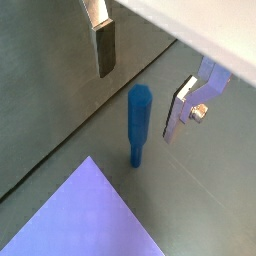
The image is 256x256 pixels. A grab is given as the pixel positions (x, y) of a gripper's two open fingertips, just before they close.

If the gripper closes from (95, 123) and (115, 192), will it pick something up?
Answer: No

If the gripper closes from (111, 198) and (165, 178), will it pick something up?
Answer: No

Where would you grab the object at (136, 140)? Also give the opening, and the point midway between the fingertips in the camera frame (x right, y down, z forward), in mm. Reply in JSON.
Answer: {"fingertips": [[116, 120], [159, 125]], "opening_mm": 45, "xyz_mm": [14, -5, 166]}

